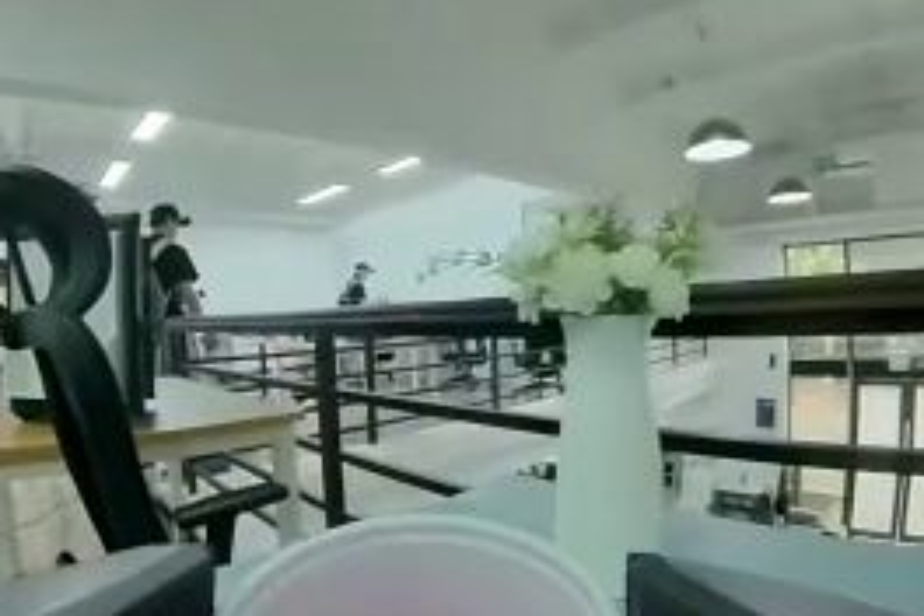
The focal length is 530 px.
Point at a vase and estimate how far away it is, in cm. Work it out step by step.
Location: (610, 435)
Edge pixels: (558, 458), (659, 458)
Apparent size = 659 - 558 = 101 px
Real size ~ 8.6 cm
Distance = focal length * real size / apparent size = 530 * 8.6 / 101 = 45.1 cm
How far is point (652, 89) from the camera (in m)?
5.096
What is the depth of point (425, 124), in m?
4.315
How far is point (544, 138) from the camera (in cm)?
520.6
